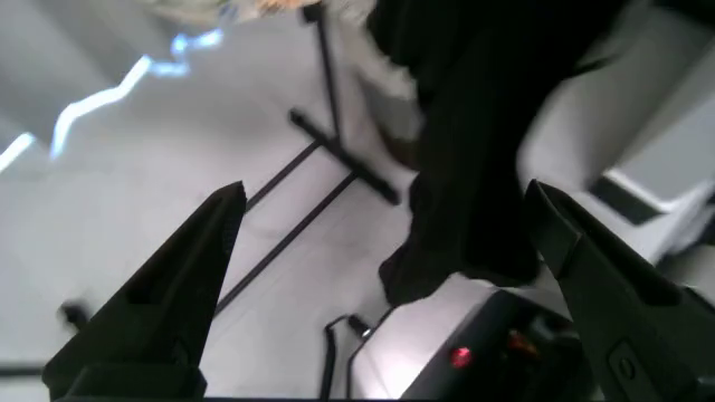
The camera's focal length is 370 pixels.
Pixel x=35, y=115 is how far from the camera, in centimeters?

100.5

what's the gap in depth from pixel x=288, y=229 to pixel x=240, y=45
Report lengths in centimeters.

25.3

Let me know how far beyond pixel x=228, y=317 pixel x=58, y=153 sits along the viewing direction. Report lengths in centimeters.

18.8

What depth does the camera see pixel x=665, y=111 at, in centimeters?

89.5

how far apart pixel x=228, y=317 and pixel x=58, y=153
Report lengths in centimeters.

68.9

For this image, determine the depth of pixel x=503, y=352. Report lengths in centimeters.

53.1

